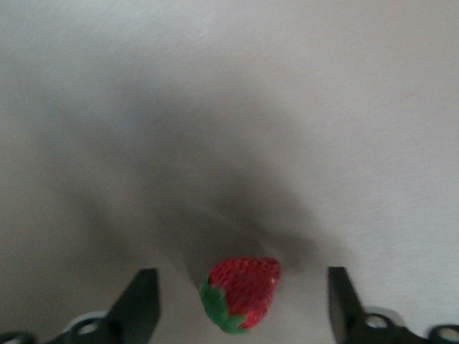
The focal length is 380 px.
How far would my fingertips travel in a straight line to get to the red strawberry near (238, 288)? 0.007 meters
